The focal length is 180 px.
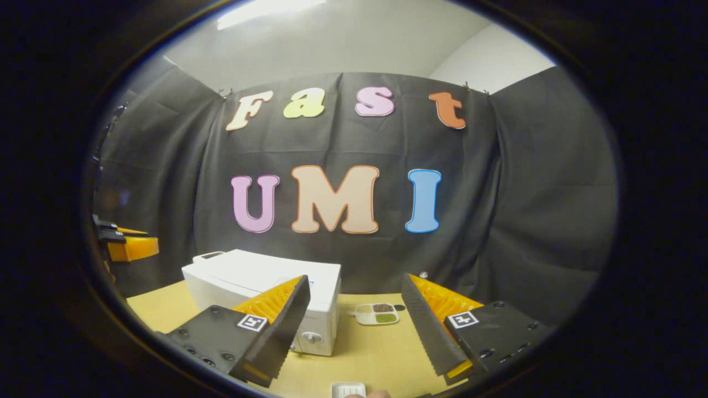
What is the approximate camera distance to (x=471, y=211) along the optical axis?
0.722m

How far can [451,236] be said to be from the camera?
724 mm

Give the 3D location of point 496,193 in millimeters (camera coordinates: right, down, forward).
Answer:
(742, -53, 706)

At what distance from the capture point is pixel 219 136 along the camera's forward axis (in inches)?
30.14

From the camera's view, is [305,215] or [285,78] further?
[285,78]

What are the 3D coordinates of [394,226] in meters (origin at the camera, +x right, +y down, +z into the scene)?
(0.166, 0.118, 0.740)

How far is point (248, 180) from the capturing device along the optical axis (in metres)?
0.750

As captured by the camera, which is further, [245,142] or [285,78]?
[285,78]

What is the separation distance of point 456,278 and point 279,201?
98.7 centimetres

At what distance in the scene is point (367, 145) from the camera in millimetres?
752

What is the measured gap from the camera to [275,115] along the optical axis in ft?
2.535

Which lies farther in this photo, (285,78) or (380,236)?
(285,78)

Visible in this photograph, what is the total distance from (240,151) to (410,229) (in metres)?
0.961

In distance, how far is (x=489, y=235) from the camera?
72.0cm

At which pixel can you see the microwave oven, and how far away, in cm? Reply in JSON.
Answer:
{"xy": [249, 277], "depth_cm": 36.9}

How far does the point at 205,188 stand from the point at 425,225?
3.947ft

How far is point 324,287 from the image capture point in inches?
15.24

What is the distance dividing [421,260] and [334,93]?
41.10 inches
